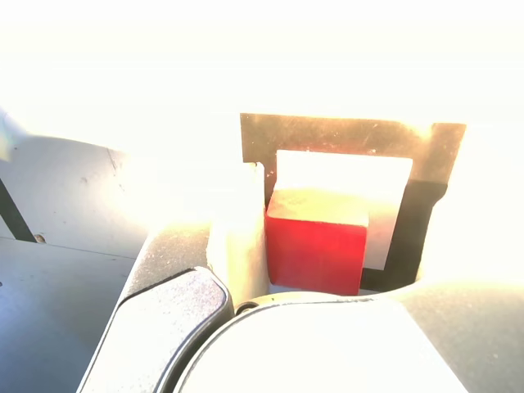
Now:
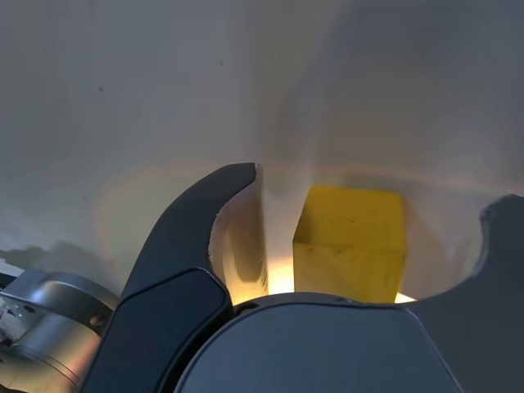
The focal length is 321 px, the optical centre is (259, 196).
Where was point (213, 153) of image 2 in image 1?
out of view
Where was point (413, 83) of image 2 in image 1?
out of view
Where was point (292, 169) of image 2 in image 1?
out of view
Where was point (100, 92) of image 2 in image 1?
out of view
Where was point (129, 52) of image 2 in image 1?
out of view
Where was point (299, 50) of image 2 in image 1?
out of view
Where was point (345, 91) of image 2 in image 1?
out of view
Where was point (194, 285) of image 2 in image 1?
on the gripper
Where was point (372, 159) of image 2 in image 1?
out of view
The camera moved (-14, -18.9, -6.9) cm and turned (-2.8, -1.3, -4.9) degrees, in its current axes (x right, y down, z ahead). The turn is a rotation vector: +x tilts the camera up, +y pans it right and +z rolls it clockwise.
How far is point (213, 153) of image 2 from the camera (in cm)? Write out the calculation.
In image 1: out of view, so can't triangulate
Depth ≈ 15.6 cm
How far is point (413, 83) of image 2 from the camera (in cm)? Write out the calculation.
In image 1: out of view, so can't triangulate
Depth ≈ 11.3 cm
